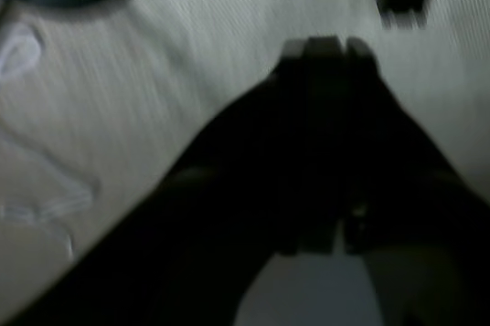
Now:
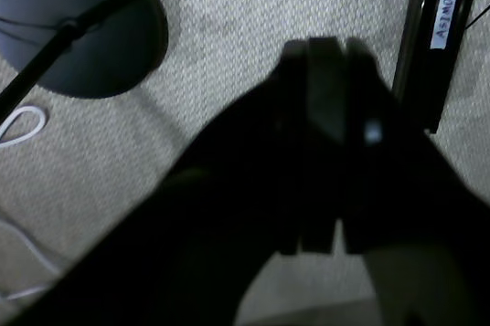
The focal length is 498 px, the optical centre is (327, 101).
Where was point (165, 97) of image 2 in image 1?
[155, 14]
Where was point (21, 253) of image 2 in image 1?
[43, 173]
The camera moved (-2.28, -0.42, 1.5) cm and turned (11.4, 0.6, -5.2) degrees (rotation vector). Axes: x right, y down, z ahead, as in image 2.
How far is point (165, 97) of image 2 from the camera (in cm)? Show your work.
In image 1: (155, 14)
Lens distortion: small
With the camera's turn undone = (155, 14) rotated by (-11.4, -0.6, 5.2) degrees = (156, 99)
Shift in x = 156 - 165 = -9 px, too small to triangulate
Depth by eye ≈ 79.7 cm
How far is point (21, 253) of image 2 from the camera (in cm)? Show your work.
In image 1: (43, 173)
Lens distortion: small
With the camera's turn undone = (43, 173) rotated by (-11.4, -0.6, 5.2) degrees = (13, 251)
Shift in x = 13 - 21 = -8 px, too small to triangulate
Depth by eye ≈ 99.7 cm
